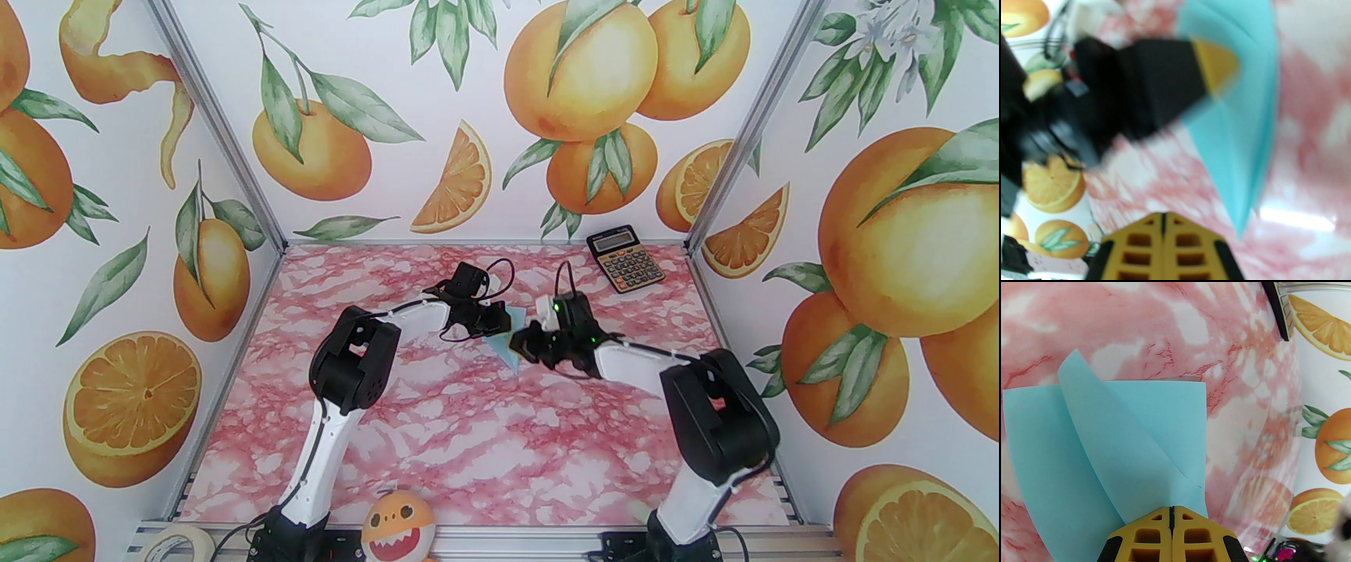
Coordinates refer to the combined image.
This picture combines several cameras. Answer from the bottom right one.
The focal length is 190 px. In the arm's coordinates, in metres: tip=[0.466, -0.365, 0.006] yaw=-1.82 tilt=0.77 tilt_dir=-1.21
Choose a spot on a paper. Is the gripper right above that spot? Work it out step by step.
Paper: at (1069, 451)
Going straight down, the gripper lands at: (1160, 508)
Gap right in the image ~ -0.044 m
Gap up in the image ~ 0.037 m
Image right, in the arm's axes = (cos(yaw), sin(yaw)) = (cos(-1.82), sin(-1.82)) = (-0.247, -0.969)
Image up, in the arm's axes = (-sin(yaw), cos(yaw)) = (0.969, -0.247)
Move = gap right * image right + gap up * image up = -0.044 * (-0.247, -0.969) + 0.037 * (0.969, -0.247) = (0.047, 0.033) m
Target = tip + move = (0.466, -0.365) + (0.047, 0.033) = (0.513, -0.332) m
Length of the move = sqrt(0.047**2 + 0.033**2) = 0.057 m
Lined up (within 0.02 m)? 0.057 >= 0.02, so no
